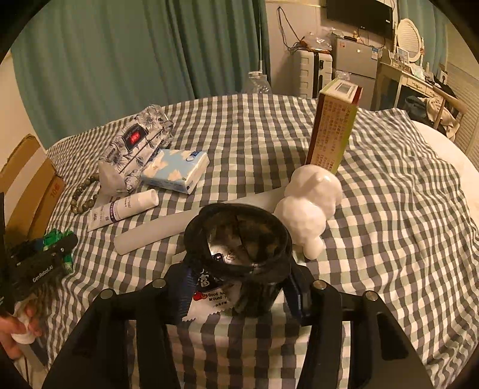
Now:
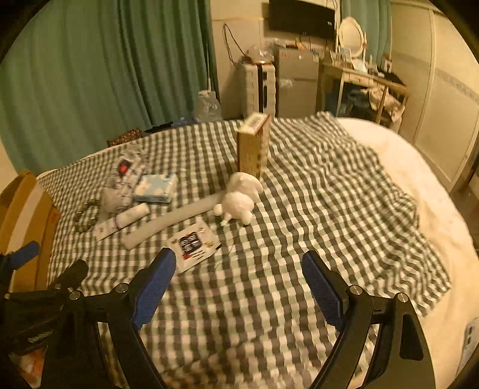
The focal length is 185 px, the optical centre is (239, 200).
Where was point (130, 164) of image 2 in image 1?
[146, 131]
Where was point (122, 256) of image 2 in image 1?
[111, 261]
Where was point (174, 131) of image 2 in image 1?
[215, 98]
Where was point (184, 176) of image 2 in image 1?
[220, 157]
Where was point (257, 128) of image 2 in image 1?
[352, 95]
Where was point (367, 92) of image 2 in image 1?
[424, 100]
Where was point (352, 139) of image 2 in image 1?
[431, 150]
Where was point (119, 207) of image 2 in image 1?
[120, 190]
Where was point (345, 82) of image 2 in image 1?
[403, 86]
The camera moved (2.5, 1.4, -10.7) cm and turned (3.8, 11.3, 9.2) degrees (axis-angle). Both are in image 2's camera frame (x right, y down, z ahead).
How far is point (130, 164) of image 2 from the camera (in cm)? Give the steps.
In image 1: (146, 131)
Lens distortion: too large to triangulate
Depth by eye ≈ 29.2 cm
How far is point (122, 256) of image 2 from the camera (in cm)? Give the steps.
In image 1: (111, 261)
Lens distortion: too large to triangulate
Depth by eye ≈ 22.7 cm
